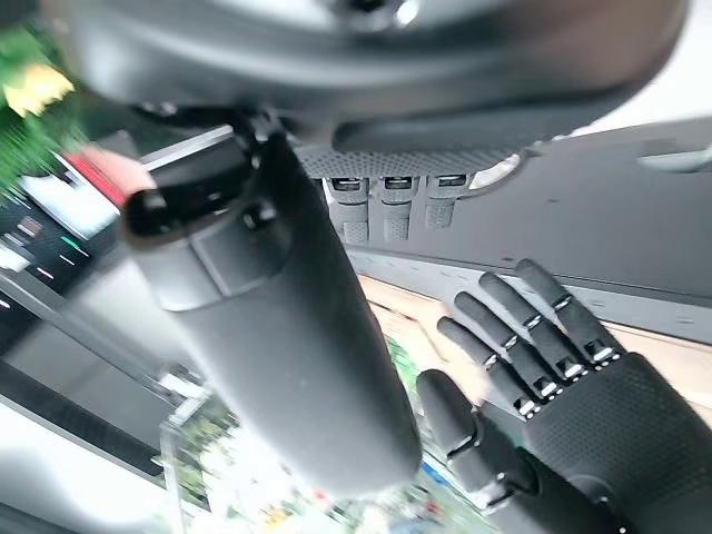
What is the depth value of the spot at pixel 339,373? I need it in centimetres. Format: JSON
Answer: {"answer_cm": 7.4}
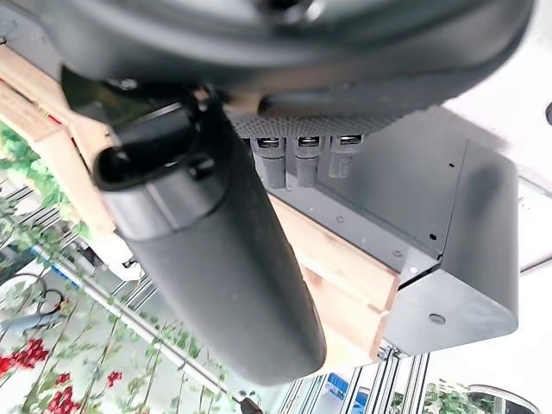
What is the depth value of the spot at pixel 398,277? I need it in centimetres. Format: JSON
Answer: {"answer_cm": 39.9}
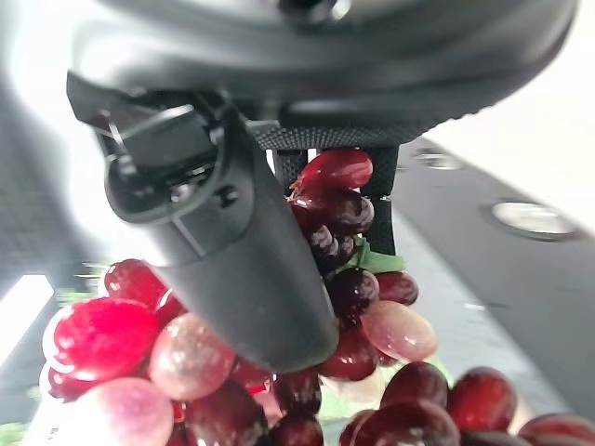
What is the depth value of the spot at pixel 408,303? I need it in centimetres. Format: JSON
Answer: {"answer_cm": 12.9}
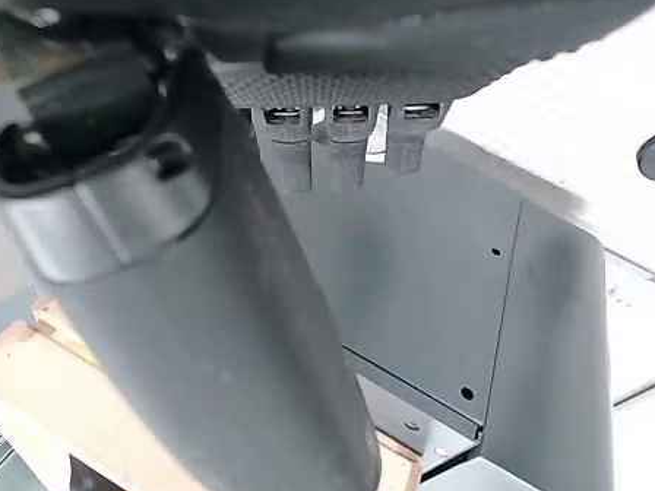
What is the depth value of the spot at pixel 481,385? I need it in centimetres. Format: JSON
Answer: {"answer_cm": 39.9}
